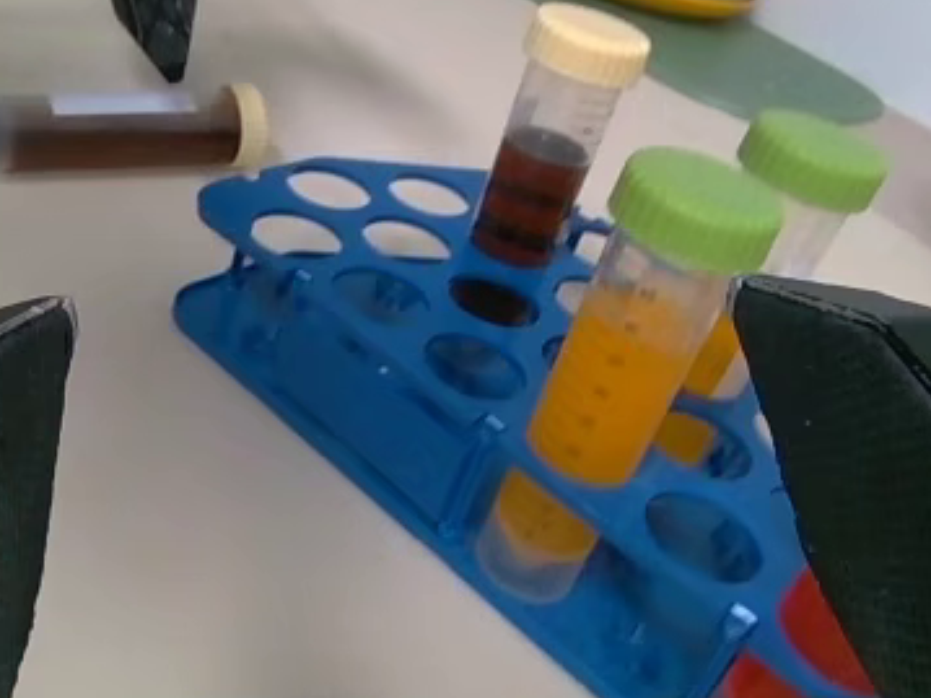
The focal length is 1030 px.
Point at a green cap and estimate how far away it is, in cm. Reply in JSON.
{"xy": [706, 219], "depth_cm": 21.2}
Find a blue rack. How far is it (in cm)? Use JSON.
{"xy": [343, 325], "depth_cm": 27.7}
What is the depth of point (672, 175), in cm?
22.2
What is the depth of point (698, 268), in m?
0.218
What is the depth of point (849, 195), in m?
0.259
